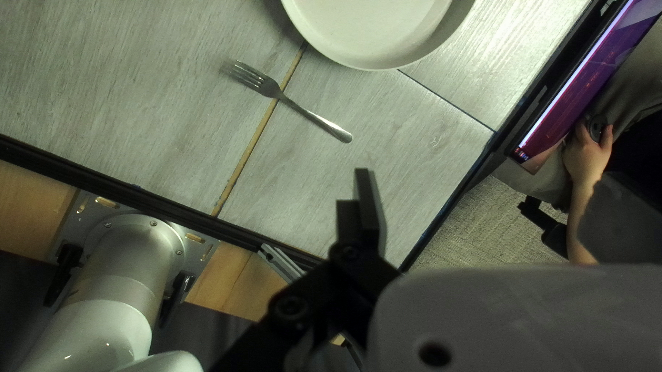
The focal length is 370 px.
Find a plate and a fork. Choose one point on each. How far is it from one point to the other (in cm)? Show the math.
Plate: at (375, 35), depth ≈ 45.9 cm
Fork: at (258, 82), depth ≈ 45.8 cm
Offset across the image ≈ 15.6 cm
Depth offset = 45.9 − 45.8 = 0.1 cm
Total distance = √(offset across the image² + depth offset²) = √(15.6² + 0.1²) = 15.6 cm
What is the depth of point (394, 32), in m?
0.461
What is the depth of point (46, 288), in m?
0.496
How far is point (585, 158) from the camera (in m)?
0.846
